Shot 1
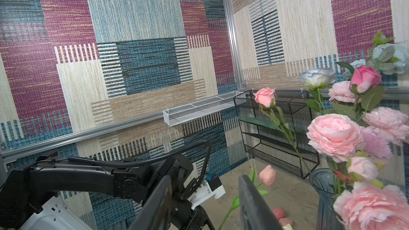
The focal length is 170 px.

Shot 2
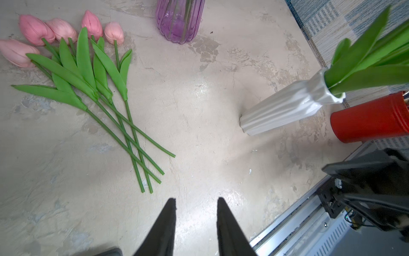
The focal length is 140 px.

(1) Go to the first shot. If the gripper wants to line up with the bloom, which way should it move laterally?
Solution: right
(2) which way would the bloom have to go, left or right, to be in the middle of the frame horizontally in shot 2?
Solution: right
